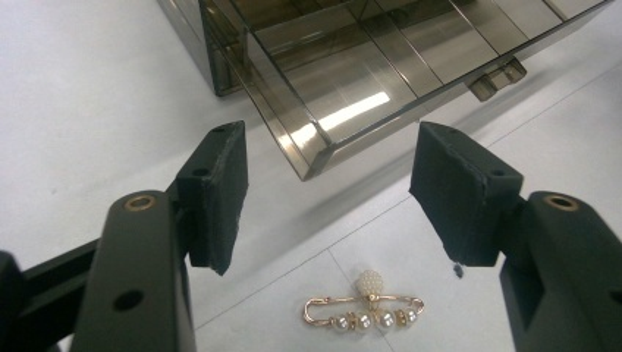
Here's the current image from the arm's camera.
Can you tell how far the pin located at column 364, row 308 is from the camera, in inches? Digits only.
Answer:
5.6
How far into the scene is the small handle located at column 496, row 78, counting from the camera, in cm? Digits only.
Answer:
15.9
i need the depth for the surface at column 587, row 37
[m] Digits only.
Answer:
0.268
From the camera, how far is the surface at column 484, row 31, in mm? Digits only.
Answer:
249
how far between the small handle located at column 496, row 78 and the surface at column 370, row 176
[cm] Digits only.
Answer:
8.0
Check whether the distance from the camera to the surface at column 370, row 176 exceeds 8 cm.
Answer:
Yes
